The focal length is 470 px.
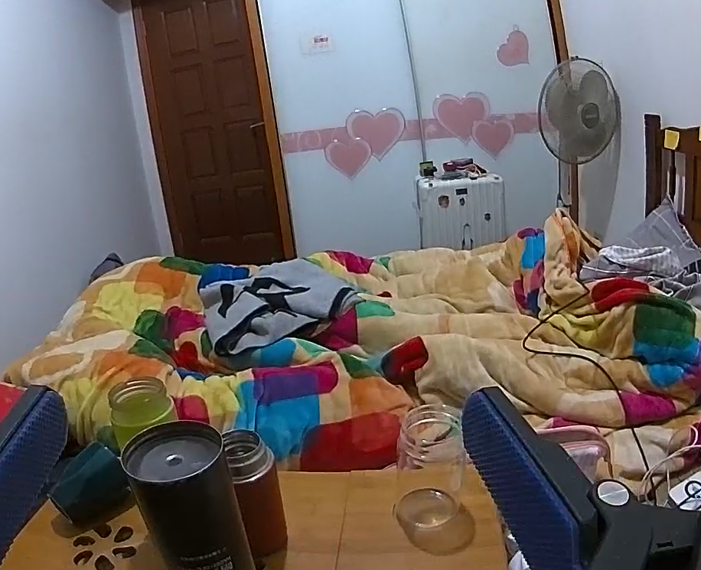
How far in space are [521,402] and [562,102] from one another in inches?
53.59

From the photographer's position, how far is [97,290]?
3.874 feet

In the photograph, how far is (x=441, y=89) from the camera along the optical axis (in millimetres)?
2141

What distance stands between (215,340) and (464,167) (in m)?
1.383

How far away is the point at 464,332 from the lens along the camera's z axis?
931 mm

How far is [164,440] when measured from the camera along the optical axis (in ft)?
0.886

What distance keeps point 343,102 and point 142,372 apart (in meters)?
1.797

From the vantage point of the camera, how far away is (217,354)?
0.958 meters

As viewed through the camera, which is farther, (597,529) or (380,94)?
(380,94)

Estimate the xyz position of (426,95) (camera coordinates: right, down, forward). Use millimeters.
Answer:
(397, -906, 2154)

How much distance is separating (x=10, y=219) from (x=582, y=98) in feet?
7.831

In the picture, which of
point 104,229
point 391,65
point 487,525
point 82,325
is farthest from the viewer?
point 104,229

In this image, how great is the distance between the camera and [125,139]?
2.623 meters

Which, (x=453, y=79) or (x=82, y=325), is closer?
(x=82, y=325)

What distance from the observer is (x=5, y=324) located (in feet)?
4.958

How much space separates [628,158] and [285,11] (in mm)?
1718

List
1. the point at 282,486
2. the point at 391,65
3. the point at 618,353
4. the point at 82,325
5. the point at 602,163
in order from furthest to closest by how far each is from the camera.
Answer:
the point at 391,65, the point at 602,163, the point at 82,325, the point at 618,353, the point at 282,486

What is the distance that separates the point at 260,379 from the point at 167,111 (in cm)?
257.1

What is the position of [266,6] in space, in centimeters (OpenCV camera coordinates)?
(-36.3, -137.4, 202.1)

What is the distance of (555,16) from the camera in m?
1.942

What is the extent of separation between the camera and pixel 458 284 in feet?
3.799

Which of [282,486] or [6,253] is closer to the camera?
[282,486]

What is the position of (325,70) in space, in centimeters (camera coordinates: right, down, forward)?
(-9.2, -103.9, 214.1)
